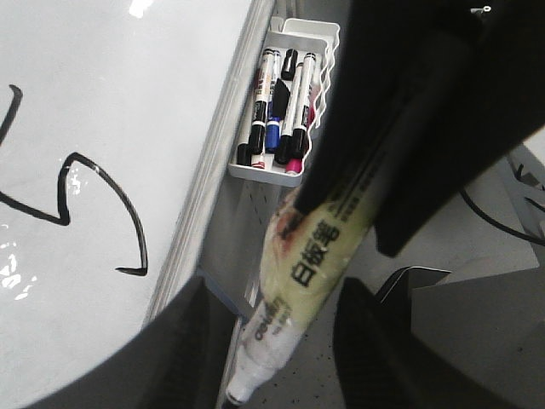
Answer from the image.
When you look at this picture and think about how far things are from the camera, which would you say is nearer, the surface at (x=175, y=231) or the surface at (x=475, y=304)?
The surface at (x=175, y=231) is closer.
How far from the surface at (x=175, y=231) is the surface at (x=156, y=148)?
It's about 2.0 inches.
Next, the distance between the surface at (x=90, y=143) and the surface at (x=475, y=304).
Around 24.8 inches, point to point.
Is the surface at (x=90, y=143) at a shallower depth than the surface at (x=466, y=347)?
Yes.
